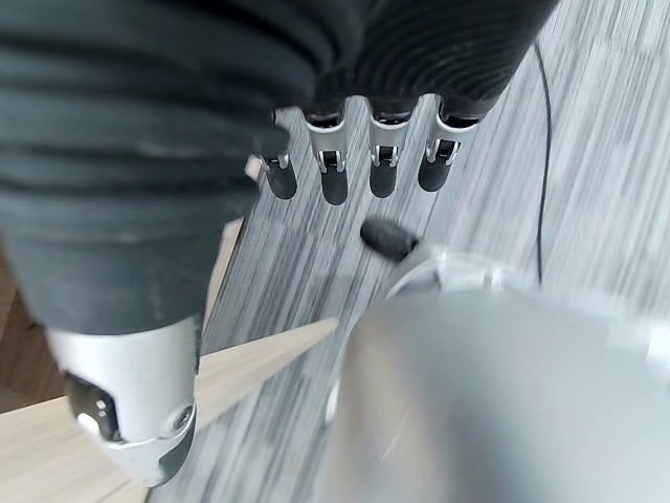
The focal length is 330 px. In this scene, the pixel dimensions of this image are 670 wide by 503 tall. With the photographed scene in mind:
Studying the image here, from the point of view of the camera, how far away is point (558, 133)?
1.912 ft

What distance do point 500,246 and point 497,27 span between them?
59.8 centimetres

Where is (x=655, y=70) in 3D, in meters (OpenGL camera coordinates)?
(0.595, 0.349, -0.563)

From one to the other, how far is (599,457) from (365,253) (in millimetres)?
511

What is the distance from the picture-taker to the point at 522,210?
23.08 inches

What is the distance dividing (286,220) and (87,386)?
597 mm

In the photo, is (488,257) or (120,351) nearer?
(120,351)

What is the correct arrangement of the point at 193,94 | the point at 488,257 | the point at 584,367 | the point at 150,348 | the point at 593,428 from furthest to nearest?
the point at 488,257, the point at 584,367, the point at 593,428, the point at 150,348, the point at 193,94

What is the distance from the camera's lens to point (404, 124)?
14.8 cm

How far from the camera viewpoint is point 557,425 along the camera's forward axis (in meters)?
0.132

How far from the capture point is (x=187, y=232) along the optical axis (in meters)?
0.058

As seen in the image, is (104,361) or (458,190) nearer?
(104,361)

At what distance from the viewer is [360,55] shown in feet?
0.214

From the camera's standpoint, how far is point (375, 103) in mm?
131

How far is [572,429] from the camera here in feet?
0.430

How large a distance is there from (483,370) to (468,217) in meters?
0.500

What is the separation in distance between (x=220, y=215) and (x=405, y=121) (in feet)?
0.376

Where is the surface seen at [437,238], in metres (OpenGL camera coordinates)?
(0.216, 0.054, -0.605)

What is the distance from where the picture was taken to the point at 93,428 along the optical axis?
0.225ft

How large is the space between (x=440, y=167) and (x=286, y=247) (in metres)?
0.498

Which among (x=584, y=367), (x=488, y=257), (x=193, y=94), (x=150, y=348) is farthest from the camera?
(x=488, y=257)

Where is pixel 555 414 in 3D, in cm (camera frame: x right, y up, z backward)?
(9.8, -6.1, -13.6)

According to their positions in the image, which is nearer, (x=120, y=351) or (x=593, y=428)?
(x=120, y=351)
